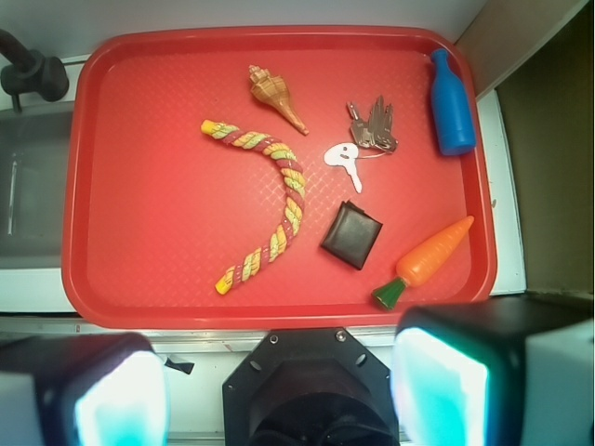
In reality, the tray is 398 mm wide.
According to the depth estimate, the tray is 285 mm from the camera.
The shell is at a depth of 293 mm.
